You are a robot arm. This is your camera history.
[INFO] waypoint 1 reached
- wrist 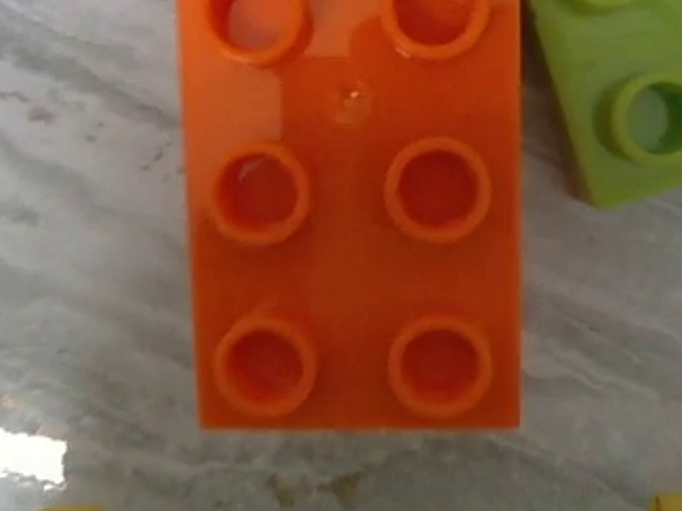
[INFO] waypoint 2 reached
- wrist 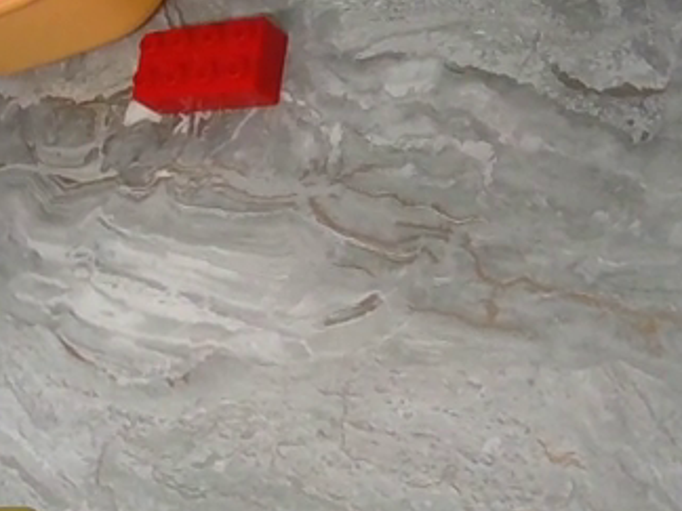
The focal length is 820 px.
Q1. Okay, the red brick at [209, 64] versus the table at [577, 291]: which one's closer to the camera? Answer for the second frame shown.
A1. The table.

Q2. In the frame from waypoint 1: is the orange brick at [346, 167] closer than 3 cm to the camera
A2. No.

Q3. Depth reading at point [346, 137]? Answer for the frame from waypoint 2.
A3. 32.2 cm.

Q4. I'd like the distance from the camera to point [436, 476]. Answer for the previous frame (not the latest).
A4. 10.0 cm.

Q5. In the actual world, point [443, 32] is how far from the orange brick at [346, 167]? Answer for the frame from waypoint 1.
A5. 1.5 cm.

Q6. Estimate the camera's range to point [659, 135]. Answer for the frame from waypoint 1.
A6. 8.3 cm.

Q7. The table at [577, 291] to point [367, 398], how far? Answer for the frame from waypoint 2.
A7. 8.3 cm.

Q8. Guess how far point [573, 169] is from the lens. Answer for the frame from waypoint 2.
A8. 27.6 cm.

